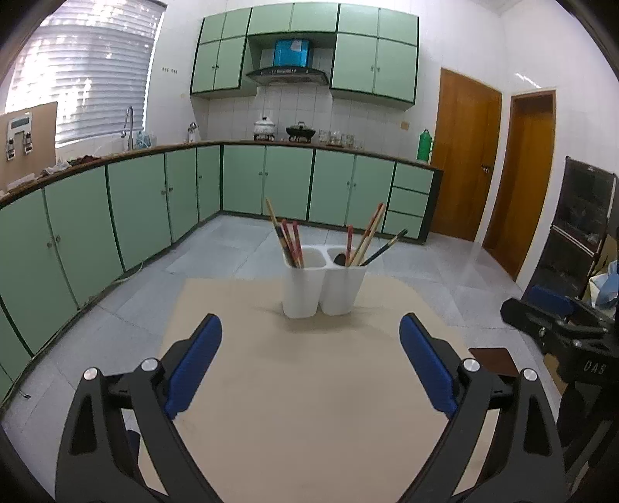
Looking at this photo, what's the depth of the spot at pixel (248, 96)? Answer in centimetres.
Approximately 229 cm.
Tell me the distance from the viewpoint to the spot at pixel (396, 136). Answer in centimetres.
I'd say 227 cm.
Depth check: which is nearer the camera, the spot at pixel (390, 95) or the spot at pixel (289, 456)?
The nearer one is the spot at pixel (289, 456).
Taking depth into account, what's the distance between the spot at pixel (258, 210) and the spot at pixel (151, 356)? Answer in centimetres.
Roughly 180 cm in a straight line.
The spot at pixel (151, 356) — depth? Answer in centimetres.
Depth: 79 cm.
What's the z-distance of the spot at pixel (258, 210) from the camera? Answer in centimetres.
I'd estimate 235 cm.
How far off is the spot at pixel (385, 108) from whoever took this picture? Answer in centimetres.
Roughly 215 cm from the viewpoint.
